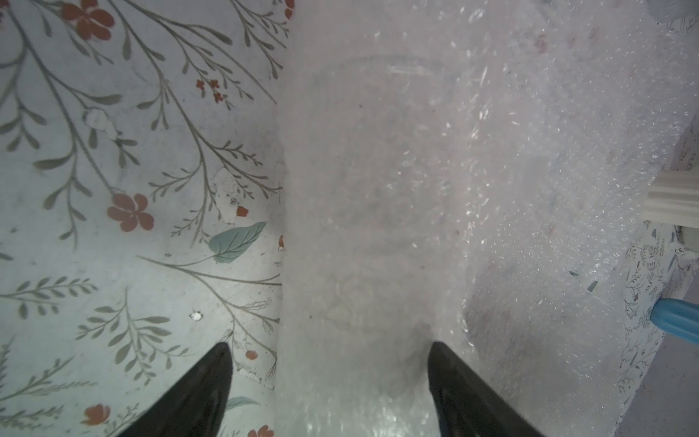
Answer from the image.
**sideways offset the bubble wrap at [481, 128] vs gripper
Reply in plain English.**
The side offset from the fingertips to the bubble wrap works out to 110 mm to the right.

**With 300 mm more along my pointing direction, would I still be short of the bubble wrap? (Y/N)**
N.

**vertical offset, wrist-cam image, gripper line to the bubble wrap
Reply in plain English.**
Seen from the wrist camera, the bubble wrap sits off the gripper axis vertically, at 61 mm up.

